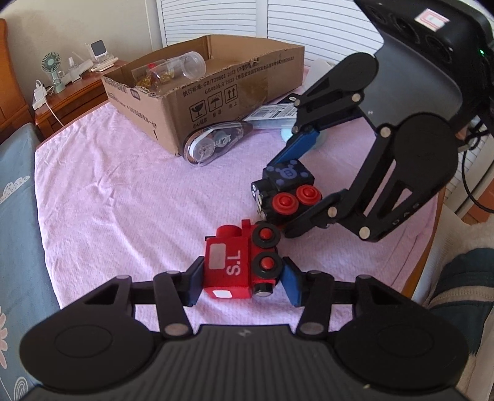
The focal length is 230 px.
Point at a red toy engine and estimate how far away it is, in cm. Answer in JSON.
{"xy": [242, 262], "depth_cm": 13.8}
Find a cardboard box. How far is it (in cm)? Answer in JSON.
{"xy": [247, 71], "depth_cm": 23.4}
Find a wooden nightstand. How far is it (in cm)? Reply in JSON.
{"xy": [83, 95], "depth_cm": 63.5}
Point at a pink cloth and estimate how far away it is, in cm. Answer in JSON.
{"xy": [122, 206], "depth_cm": 20.2}
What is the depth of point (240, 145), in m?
0.250
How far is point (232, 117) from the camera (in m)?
0.265
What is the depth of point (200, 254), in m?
0.172
